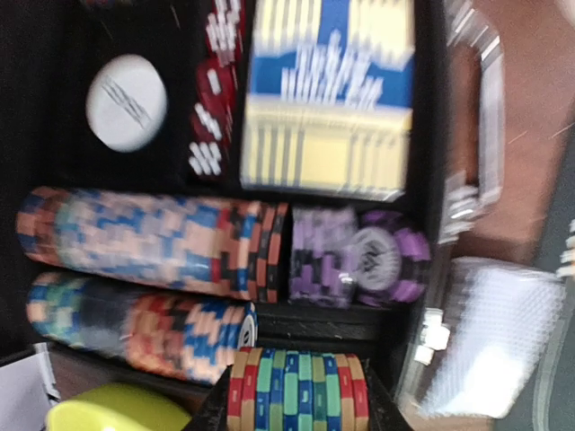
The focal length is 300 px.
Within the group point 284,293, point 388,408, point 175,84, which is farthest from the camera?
point 175,84

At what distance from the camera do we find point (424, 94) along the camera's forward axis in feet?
0.35

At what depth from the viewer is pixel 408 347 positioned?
11.5 centimetres

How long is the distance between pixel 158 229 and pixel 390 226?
8.8 cm

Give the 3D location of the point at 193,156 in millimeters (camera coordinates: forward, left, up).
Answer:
(123, 44, 29)

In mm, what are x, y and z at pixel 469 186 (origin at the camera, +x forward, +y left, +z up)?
(139, -90, 20)

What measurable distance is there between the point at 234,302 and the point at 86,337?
7.5cm

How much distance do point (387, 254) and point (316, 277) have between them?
0.03 meters

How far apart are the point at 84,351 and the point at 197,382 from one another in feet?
0.22

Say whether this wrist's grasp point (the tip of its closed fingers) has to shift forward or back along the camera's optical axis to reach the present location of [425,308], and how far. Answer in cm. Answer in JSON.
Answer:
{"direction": "forward", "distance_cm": 1.7}

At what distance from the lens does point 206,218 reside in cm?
10.6

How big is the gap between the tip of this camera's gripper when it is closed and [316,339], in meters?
0.06

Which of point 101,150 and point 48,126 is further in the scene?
point 101,150

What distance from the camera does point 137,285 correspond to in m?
0.12

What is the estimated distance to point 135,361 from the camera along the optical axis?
11.2 centimetres

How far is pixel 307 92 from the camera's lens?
111mm

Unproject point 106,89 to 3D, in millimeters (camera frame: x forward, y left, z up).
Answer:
(129, 102, 72)

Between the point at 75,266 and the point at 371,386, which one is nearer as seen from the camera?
the point at 371,386

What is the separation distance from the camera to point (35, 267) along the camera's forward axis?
0.11m

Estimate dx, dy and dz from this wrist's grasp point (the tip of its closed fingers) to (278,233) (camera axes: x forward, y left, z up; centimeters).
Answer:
(1.0, 0.7, 4.9)

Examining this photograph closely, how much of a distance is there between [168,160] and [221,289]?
0.07 m

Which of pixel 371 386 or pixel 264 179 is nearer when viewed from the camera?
pixel 371 386

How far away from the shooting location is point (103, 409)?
0.359 ft

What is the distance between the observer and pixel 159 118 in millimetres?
131

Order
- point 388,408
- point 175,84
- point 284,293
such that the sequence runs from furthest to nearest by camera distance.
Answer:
point 175,84, point 284,293, point 388,408

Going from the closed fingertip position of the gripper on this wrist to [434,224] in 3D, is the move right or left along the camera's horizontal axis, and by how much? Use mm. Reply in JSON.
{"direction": "right", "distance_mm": 51}

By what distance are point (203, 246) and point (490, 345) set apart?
14.1cm
